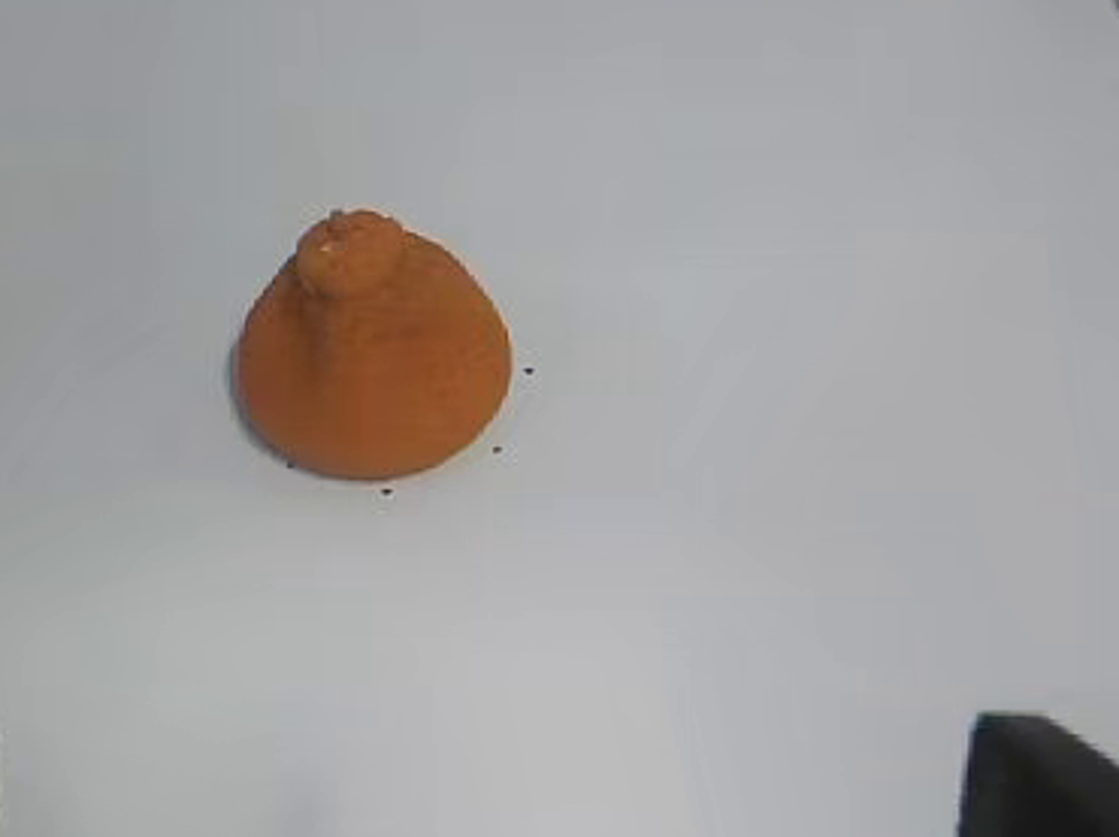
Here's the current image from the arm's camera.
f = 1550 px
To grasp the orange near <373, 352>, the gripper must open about 95 millimetres.
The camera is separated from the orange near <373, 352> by 543 millimetres.
